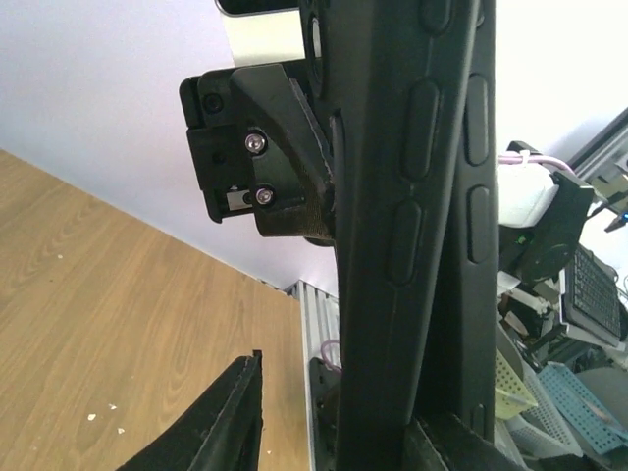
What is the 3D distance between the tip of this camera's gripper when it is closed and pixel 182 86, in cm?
12.4

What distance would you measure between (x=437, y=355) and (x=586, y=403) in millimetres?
1579

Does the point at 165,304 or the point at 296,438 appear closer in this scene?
the point at 296,438

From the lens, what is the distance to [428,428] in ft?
0.198

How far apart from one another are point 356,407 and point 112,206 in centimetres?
67.4

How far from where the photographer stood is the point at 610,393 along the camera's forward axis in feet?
4.537

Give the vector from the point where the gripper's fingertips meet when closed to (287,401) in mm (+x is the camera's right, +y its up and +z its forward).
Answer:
(-38, -200, 458)

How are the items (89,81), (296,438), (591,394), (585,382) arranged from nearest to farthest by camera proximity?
(296,438) → (89,81) → (591,394) → (585,382)

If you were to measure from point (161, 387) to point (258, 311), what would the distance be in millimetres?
239

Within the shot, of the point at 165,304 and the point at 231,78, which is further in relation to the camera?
the point at 165,304

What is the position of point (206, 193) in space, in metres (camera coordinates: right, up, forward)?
(-0.048, 0.021, 0.174)

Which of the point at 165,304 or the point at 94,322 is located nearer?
the point at 94,322

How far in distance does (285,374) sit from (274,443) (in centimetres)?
11.7

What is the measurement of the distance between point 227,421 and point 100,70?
668 millimetres

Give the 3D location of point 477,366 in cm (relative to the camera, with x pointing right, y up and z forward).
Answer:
(2.8, -2.1, 6.5)

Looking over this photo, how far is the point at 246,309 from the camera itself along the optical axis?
0.654 meters

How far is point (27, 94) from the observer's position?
59.3 cm

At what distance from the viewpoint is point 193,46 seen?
578mm

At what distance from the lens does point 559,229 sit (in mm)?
362

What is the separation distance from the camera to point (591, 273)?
29.66 inches

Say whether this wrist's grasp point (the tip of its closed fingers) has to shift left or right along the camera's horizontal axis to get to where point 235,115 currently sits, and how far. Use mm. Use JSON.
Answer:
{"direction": "left", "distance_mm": 31}

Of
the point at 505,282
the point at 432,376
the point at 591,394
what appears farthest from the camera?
the point at 591,394

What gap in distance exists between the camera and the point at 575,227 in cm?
36.7

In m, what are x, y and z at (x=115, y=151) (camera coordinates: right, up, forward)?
(-0.334, 0.149, 0.646)

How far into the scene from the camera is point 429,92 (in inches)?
1.84

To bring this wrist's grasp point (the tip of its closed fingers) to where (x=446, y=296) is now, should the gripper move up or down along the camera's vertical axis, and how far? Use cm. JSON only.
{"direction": "up", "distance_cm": 2.5}

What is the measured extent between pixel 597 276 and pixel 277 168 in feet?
2.814
